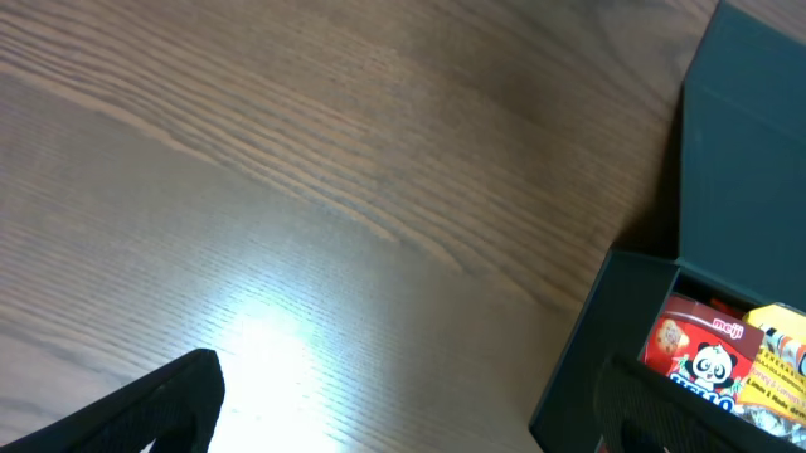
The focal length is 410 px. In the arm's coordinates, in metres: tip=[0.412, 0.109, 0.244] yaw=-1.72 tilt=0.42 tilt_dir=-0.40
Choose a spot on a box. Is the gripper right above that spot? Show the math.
Box: pixel (737, 263)
Spot straight below the gripper: (370, 253)
Error right in the picture ≈ 0.267 m
Error up in the picture ≈ 0.001 m
Picture right, in the arm's axes = (cos(yaw), sin(yaw)) = (cos(-1.72), sin(-1.72)) = (-0.149, -0.989)
Picture up, in the arm's axes = (-sin(yaw), cos(yaw)) = (0.989, -0.149)
Move = error right * picture right + error up * picture up = 0.267 * (-0.149, -0.989) + 0.001 * (0.989, -0.149) = (-0.039, -0.264) m
New position = tip + move = (0.412, 0.109) + (-0.039, -0.264) = (0.373, -0.155) m
Length of the move = sqrt((-0.039)^2 + (-0.264)^2) = 0.267 m
Lined up (within 0.02 m)? 0.267 >= 0.02, so no
